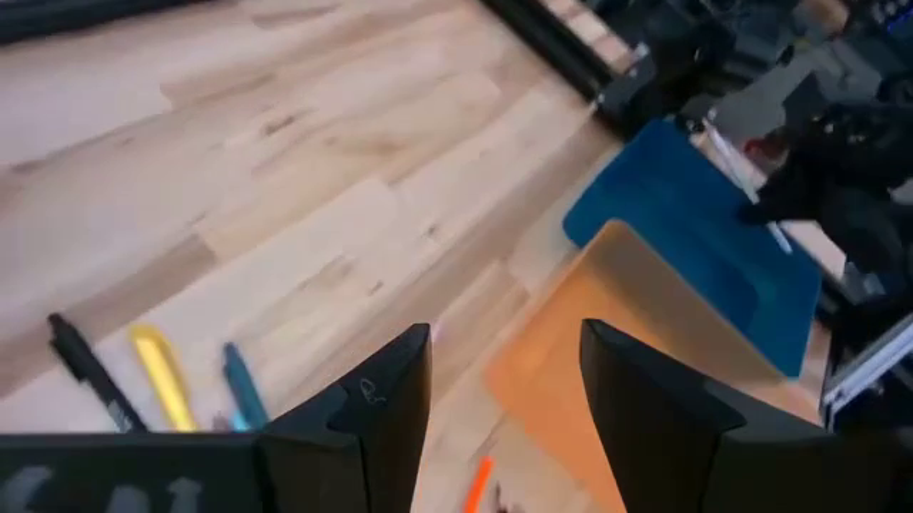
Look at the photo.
[INFO] wrist-cam vertical offset from the gripper's centerline to the black pen: Down by 3.1 in.
[INFO] TCP to the black pen along tool axis: 5.2 in.
[INFO] hand lateral shift for the black pen: Left by 9.3 in.
